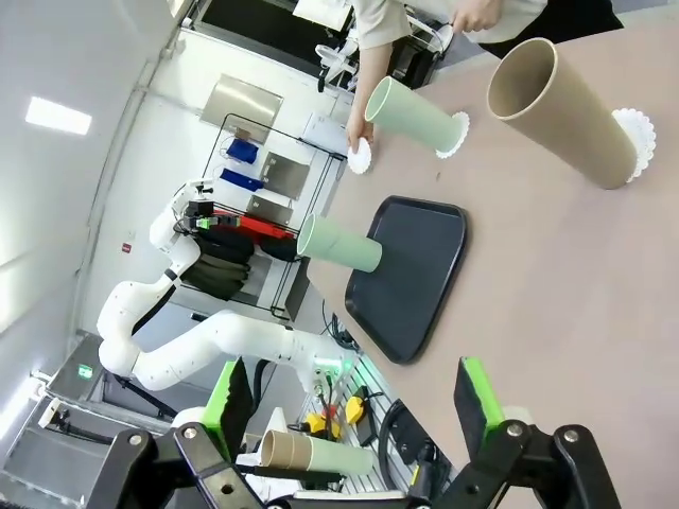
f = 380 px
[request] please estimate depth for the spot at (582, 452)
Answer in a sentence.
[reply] The z-distance from the camera to the spot at (582, 452) is 8.0 centimetres.
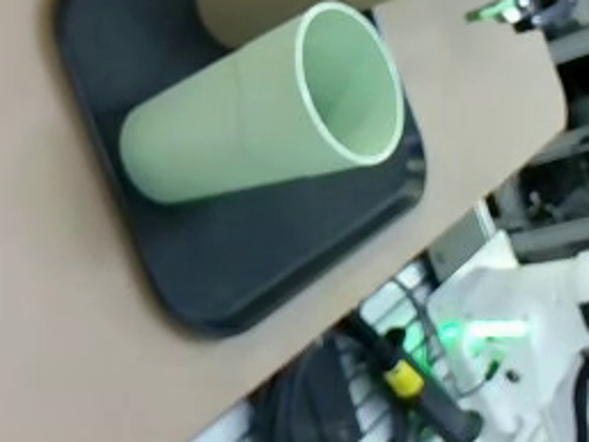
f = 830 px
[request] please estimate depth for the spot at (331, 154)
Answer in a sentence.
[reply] The z-distance from the camera to the spot at (331, 154) is 40.7 centimetres.
